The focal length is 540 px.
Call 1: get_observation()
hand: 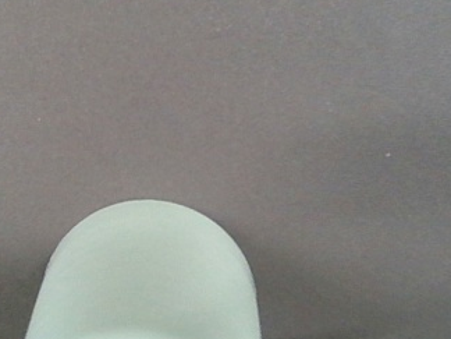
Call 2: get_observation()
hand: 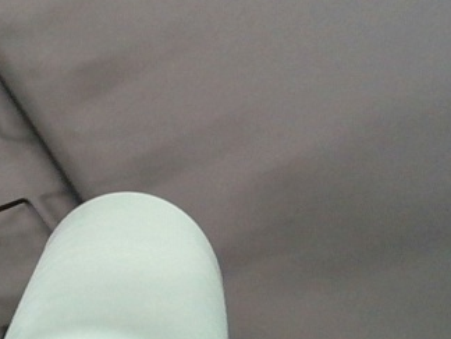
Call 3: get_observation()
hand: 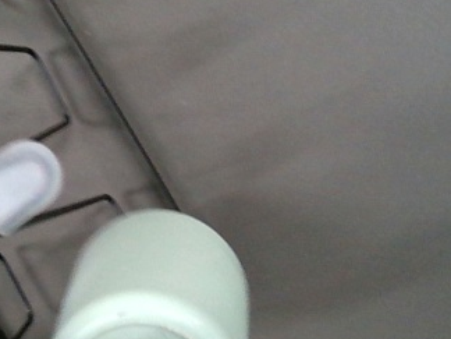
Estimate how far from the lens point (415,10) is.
approximately 11.6 inches
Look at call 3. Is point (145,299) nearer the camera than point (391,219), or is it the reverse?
point (145,299)
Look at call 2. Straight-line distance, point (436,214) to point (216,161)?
approximately 5.9 inches
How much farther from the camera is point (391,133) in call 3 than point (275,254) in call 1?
4.5 inches
